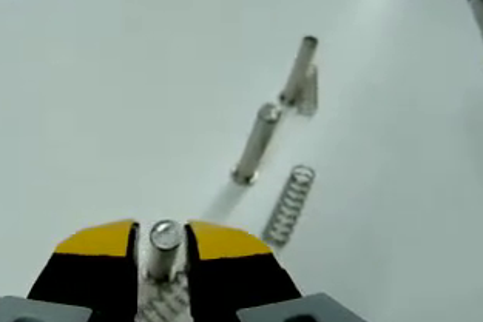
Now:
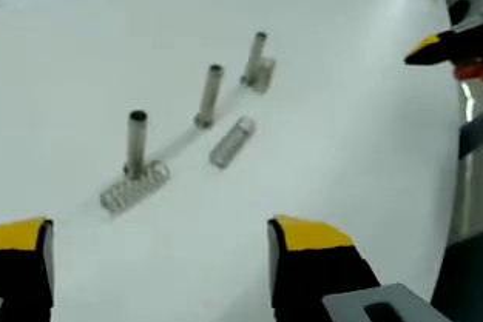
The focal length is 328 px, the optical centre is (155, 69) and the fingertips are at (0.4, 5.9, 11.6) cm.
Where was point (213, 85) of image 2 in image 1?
[263, 134]
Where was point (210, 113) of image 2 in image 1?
[256, 164]
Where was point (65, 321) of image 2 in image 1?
out of view
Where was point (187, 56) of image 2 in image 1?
[188, 58]
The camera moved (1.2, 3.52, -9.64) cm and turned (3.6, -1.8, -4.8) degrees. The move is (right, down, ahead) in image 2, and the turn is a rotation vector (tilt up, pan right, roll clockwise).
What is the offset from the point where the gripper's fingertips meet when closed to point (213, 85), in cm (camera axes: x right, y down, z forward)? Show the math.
In image 1: (263, 134)
Lens distortion: small
With the camera's turn undone = (263, 134) rotated by (-3.6, 1.8, 4.8) degrees = (269, 166)
Parallax in y = 166 - 85 = 81 px
Pixels from centre = 166 - 69 = 97 px
Depth = (focal length × move down - pixels from centre × move ahead) / parallax = (328 × 3.52 - 97 × (-9.64)) / 81 = (1154.56 - (-935.08)) / 81 = 2089.64 / 81 = 25.8 cm
Right of the camera = (x - centre x) × depth / focal length = (213 - 155) × 25.8 / 328 = 4.6 cm
Down from the camera = (y - centre y) × depth / focal length = (85 - 69) × 25.8 / 328 = 1.3 cm
Offset = (right, down, depth) - fingertips = (4.6, 1.3, 25.8) - (0.4, 5.9, 11.6) = (4.2, -4.6, 14.2) cm
If I closed now, would that point be between the fingertips? no
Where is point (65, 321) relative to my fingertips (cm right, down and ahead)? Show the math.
In image 1: out of view, so can't triangulate
Depth by eye ≈ 13.7 cm
Right of the camera ≈ -5.0 cm
Down from the camera ≈ 13.9 cm
Offset = (right, down, depth) - fingertips = (-5.0, 13.9, 13.7) - (0.4, 5.9, 11.6) = (-5.4, 8.0, 2.1) cm
If I closed now, would that point be between the fingertips? no
